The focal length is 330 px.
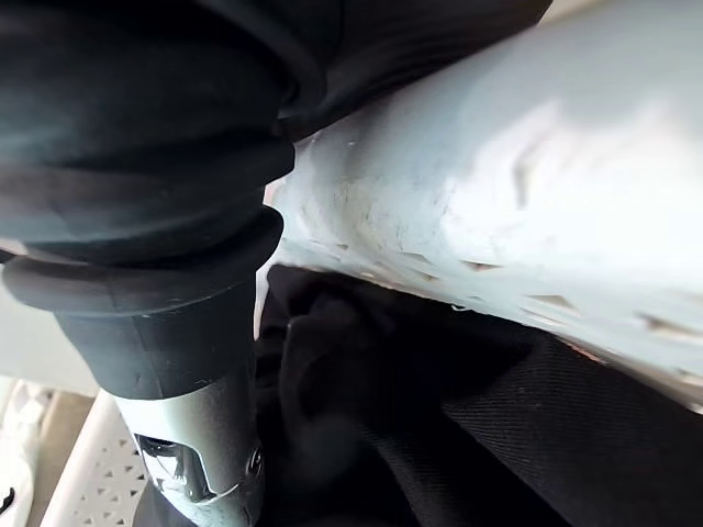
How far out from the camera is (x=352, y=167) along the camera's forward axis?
77 mm

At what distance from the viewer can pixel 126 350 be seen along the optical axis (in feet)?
0.204

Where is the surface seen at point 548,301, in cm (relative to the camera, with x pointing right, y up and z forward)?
(4.2, -0.5, 6.7)

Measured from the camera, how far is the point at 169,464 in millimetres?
82

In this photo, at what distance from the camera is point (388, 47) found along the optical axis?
0.223 ft

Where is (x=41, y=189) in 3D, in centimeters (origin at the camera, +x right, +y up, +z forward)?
(-4.0, 1.2, 4.4)

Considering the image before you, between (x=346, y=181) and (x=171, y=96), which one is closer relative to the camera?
(x=171, y=96)

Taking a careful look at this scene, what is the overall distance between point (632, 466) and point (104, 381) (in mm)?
112

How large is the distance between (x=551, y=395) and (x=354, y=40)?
88mm

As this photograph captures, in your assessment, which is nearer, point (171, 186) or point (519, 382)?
point (171, 186)

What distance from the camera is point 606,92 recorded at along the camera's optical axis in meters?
0.048

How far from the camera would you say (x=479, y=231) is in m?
0.064

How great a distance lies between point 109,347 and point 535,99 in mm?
87

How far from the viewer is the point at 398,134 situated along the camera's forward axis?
2.74 inches

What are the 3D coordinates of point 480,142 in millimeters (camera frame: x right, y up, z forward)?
(26, 25, 62)

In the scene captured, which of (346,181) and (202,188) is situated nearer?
(202,188)

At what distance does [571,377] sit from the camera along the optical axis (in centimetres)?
7.7

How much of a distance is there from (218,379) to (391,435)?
0.157 ft

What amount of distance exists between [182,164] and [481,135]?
5.2 centimetres

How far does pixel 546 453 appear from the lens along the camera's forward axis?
0.074m
